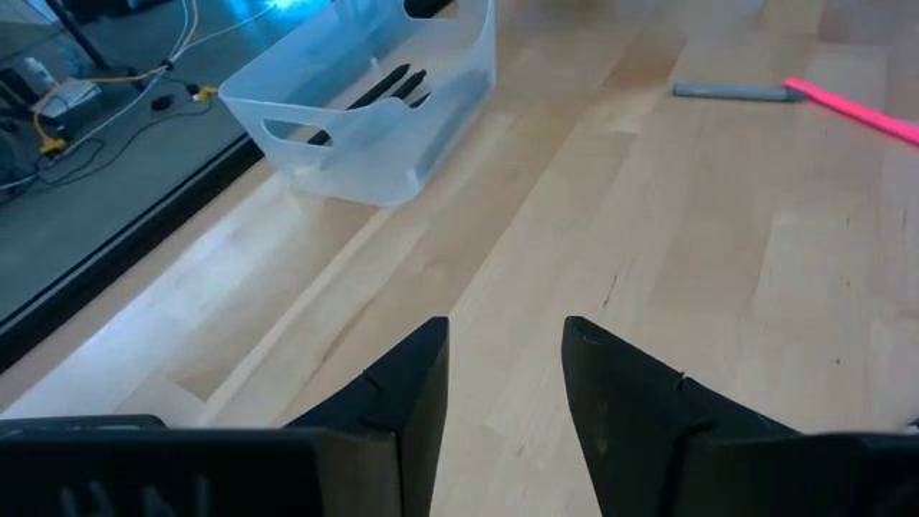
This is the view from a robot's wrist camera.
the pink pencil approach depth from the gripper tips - 9.3 inches.
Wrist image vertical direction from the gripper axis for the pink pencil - Up.
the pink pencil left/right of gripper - Right.
